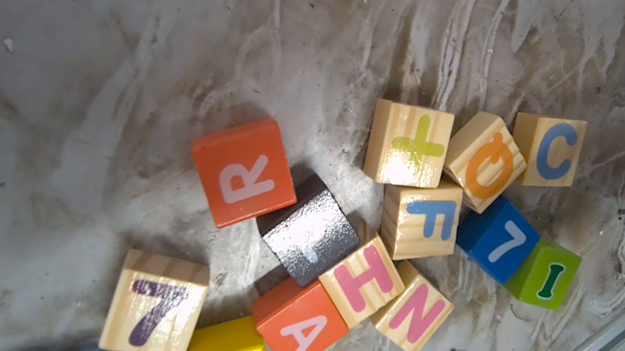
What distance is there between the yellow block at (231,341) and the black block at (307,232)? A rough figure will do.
Straight line: 50mm.
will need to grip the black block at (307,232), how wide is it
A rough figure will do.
Maybe 29mm.
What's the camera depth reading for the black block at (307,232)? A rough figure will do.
147mm, roughly.
